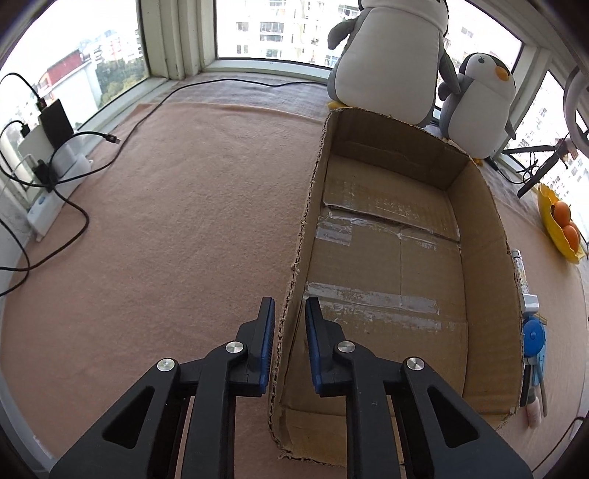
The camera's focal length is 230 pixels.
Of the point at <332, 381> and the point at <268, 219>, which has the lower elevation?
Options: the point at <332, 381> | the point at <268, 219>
the point at <268, 219>
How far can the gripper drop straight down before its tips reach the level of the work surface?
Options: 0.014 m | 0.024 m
0.024 m
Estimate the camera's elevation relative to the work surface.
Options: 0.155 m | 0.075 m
0.155 m
